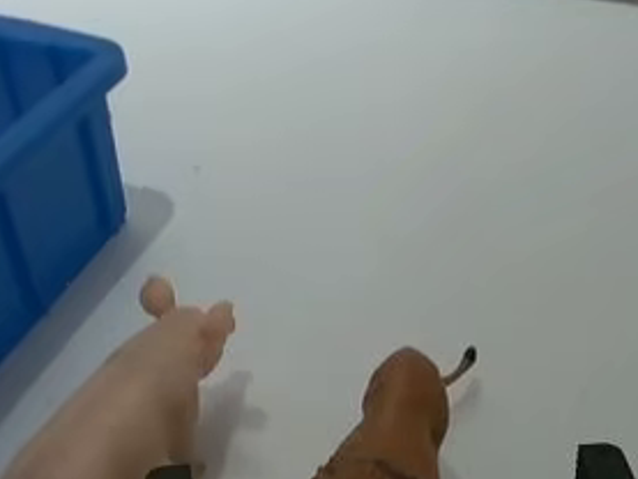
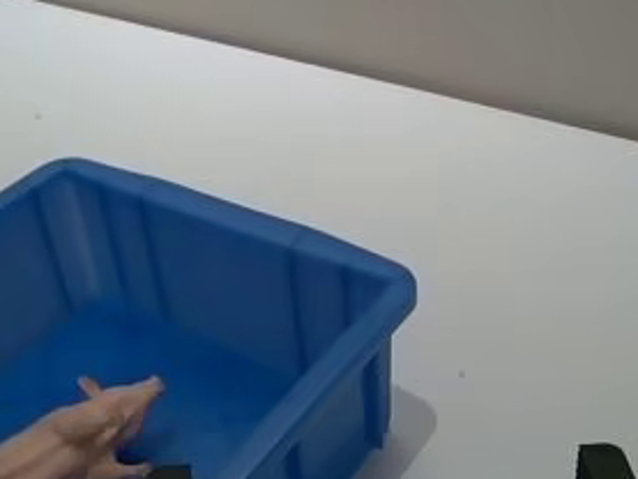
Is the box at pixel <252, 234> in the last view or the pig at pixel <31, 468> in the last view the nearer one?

It looks like the pig is nearer.

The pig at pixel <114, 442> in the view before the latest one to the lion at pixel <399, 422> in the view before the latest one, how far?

About 6.9 centimetres apart.

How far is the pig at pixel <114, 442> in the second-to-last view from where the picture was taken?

It's about 22.2 centimetres away.

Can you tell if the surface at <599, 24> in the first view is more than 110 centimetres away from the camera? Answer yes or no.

No

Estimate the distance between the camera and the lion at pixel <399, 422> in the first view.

21.8 centimetres.

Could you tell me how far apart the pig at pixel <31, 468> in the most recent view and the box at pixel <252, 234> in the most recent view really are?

I'd say 11.3 centimetres.

